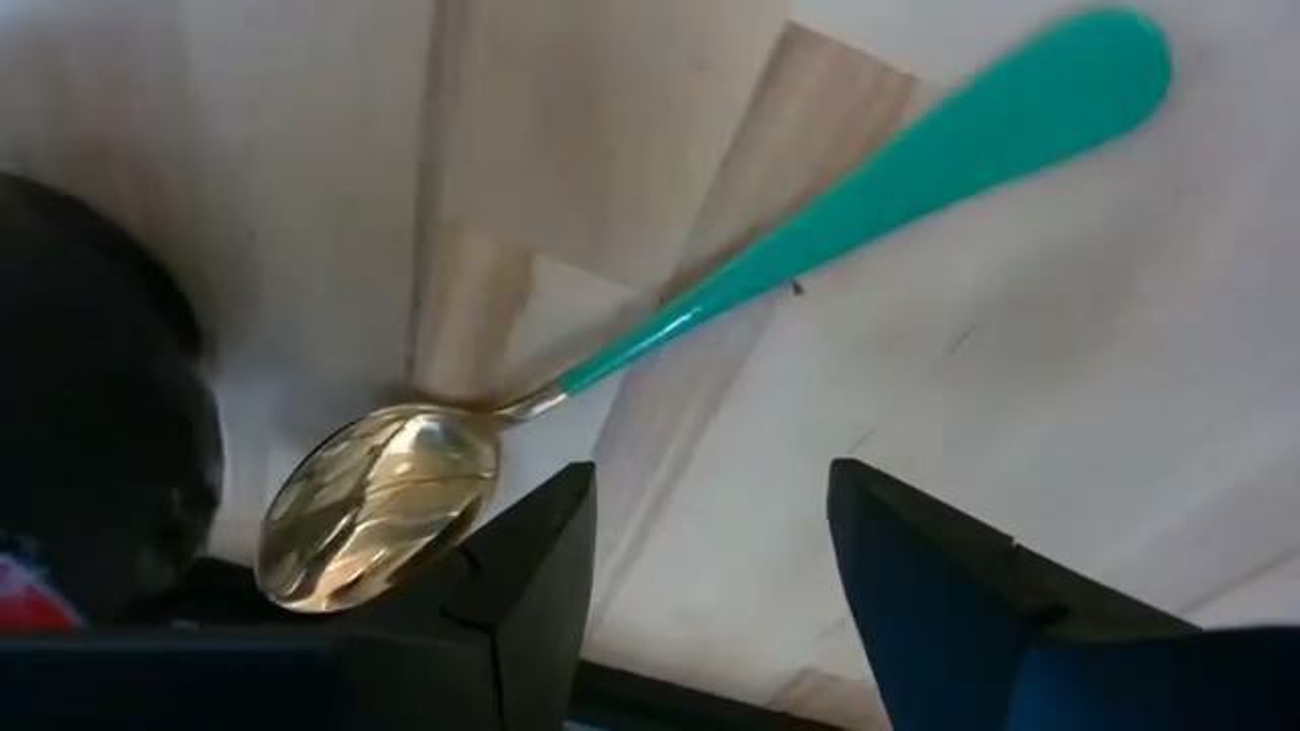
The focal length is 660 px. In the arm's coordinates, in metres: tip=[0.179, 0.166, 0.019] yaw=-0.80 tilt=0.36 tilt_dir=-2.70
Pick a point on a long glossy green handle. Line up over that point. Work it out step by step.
Long glossy green handle: at (1071, 90)
Going straight down, the gripper lands at: (725, 358)
Offset right in the picture ~ 0.049 m
Offset up in the picture ~ 0.054 m
Picture right, in the arm's axes = (cos(yaw), sin(yaw)) = (cos(-0.80), sin(-0.80)) = (0.697, -0.717)
Picture up, in the arm's axes = (-sin(yaw), cos(yaw)) = (0.717, 0.697)
Move = offset right * picture right + offset up * picture up = 0.049 * (0.697, -0.717) + 0.054 * (0.717, 0.697) = (0.073, 0.003) m
Goal = tip + move = (0.179, 0.166) + (0.073, 0.003) = (0.252, 0.169) m
Length of the move = sqrt(0.073**2 + 0.003**2) = 0.073 m
Lined up already (within 0.02 m)? 0.073 >= 0.02, so no
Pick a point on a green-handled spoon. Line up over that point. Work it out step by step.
Green-handled spoon: at (380, 498)
Going straight down, the gripper lands at: (725, 358)
Offset right in the picture ~ -0.076 m
Offset up in the picture ~ -0.034 m
Picture right, in the arm's axes = (cos(yaw), sin(yaw)) = (cos(-0.80), sin(-0.80)) = (0.697, -0.717)
Picture up, in the arm's axes = (-sin(yaw), cos(yaw)) = (0.717, 0.697)
Move = offset right * picture right + offset up * picture up = -0.076 * (0.697, -0.717) + (-0.034) * (0.717, 0.697) = (-0.077, 0.031) m
Goal = tip + move = (0.179, 0.166) + (-0.077, 0.031) = (0.102, 0.197) m
Length of the move = sqrt((-0.077)**2 + 0.031**2) = 0.083 m
Lined up already (within 0.02 m)? 0.083 >= 0.02, so no
